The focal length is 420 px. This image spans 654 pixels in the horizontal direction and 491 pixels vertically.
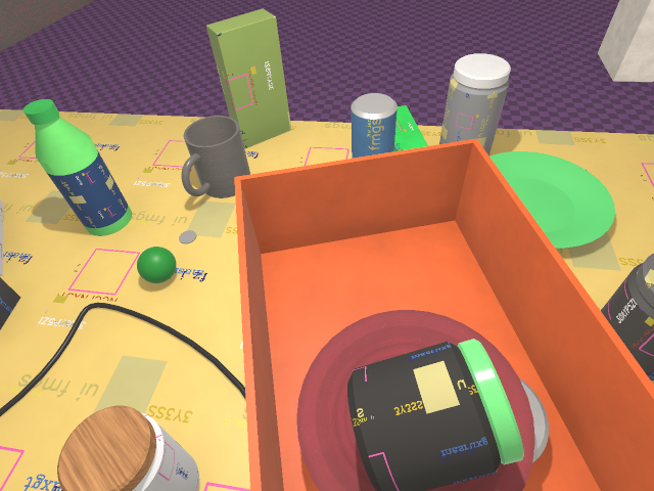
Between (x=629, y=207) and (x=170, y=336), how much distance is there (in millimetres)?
579

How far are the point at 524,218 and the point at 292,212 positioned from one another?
0.778ft

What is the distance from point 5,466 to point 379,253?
417 mm

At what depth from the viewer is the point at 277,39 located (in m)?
0.587

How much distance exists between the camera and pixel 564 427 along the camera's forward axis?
0.368m

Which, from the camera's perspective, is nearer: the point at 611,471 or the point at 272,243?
the point at 611,471

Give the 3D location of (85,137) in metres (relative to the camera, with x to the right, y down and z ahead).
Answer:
(-0.279, -0.125, 0.490)

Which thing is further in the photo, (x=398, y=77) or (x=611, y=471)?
(x=398, y=77)

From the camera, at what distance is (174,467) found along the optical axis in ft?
1.000

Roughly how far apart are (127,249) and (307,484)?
0.362 m

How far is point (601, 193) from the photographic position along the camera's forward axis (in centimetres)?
53.4

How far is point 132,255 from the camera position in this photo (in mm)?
535

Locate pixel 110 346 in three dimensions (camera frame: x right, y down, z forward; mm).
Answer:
(-229, 107, 450)

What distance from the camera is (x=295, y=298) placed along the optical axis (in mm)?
474

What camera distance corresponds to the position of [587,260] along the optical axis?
1.602ft

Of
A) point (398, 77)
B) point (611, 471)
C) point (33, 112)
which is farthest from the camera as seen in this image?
point (398, 77)

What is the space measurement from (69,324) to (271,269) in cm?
23.0

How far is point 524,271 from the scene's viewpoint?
1.286 feet

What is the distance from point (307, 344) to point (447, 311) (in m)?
0.152

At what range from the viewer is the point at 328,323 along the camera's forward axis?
1.475 feet

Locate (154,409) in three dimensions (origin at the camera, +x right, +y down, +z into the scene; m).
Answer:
(-0.163, 0.156, 0.402)

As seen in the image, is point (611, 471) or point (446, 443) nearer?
point (446, 443)

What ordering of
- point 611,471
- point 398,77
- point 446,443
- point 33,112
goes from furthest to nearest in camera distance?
point 398,77
point 33,112
point 611,471
point 446,443
